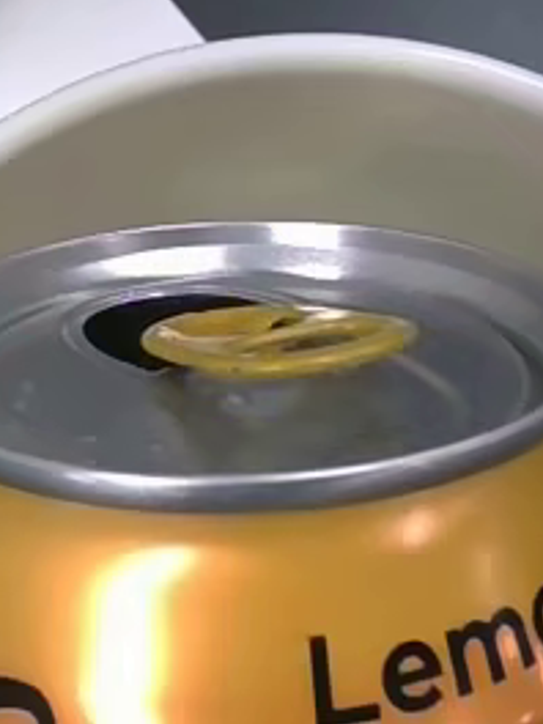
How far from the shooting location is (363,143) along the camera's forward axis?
205mm

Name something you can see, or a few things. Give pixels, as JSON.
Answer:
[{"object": "can", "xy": [261, 645]}]

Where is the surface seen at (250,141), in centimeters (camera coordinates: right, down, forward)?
(-0.4, -4.1, 20.3)

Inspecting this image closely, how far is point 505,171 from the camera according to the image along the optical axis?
0.20 m

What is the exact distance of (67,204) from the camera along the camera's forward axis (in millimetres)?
202

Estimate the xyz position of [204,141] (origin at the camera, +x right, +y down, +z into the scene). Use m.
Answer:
(-0.012, -0.040, 0.200)

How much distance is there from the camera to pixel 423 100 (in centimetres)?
18.9

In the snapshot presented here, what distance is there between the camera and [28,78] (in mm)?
440

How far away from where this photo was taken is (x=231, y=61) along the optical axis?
0.18m

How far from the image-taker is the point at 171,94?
18.4 centimetres

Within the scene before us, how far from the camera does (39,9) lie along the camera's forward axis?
443 millimetres

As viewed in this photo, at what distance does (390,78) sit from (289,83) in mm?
17
